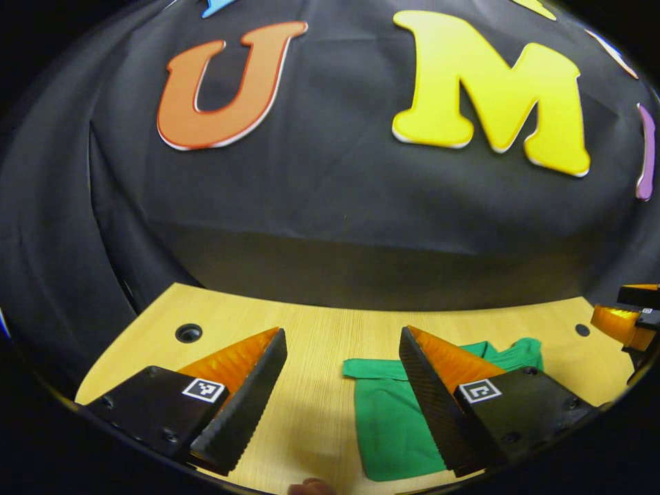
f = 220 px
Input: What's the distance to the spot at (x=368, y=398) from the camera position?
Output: 11.0 inches
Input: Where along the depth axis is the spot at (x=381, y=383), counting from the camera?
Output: 11.8 inches
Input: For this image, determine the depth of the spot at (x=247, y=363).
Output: 4.2 inches
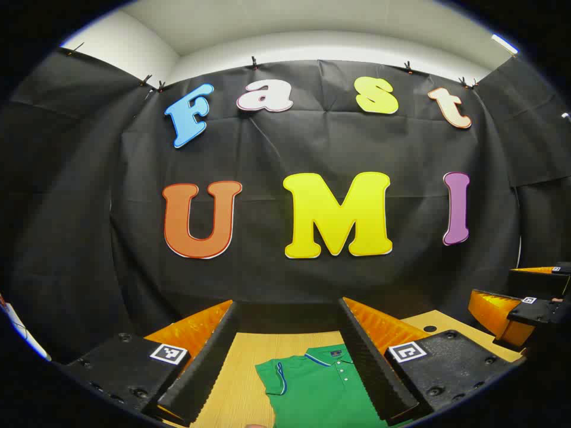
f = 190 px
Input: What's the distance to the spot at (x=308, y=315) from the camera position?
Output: 21.9 inches
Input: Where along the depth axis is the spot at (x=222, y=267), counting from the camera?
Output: 22.5 inches
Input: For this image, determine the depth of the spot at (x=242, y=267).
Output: 22.5 inches
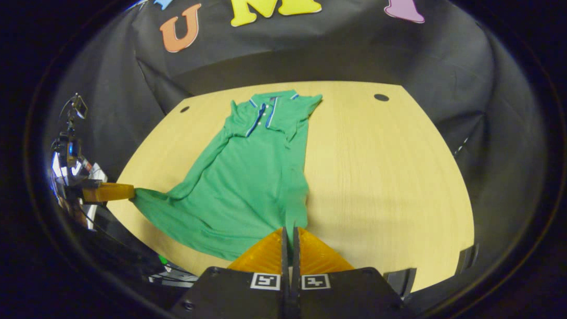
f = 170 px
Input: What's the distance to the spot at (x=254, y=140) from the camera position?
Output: 16.0 inches
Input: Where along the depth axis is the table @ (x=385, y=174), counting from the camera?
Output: 11.1 inches
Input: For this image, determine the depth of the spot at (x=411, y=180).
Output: 10.2 inches
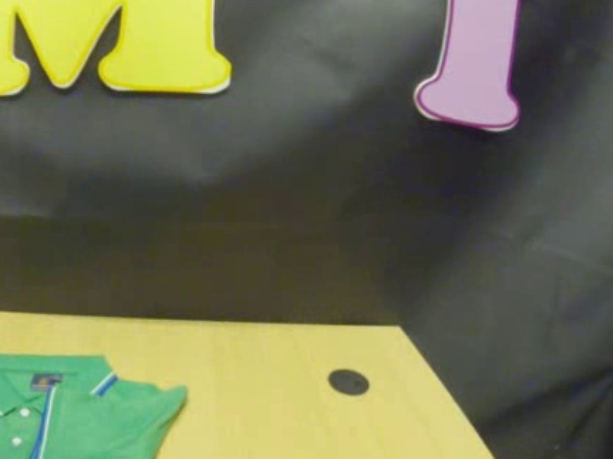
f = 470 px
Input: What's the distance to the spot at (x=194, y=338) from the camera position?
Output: 22.5 inches
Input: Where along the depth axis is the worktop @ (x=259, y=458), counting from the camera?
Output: 15.3 inches
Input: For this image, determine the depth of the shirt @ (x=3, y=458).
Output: 11.6 inches
